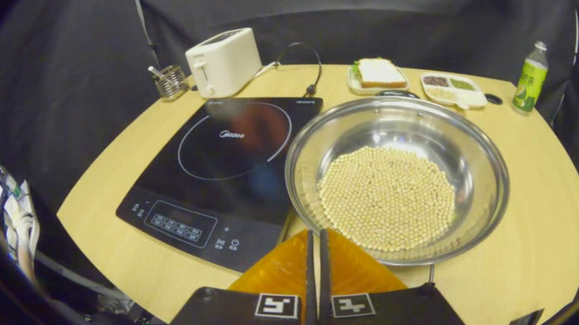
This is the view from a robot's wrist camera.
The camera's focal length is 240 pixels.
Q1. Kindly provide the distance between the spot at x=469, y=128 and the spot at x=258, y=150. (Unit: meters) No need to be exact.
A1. 0.31 meters

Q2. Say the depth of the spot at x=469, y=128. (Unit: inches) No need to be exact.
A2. 10 inches

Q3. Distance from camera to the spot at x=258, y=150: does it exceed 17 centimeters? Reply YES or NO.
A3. YES

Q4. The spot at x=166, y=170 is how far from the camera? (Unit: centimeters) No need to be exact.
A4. 33 centimeters

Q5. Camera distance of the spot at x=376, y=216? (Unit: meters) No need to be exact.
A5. 0.25 meters

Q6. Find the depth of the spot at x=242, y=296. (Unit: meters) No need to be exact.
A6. 0.07 meters

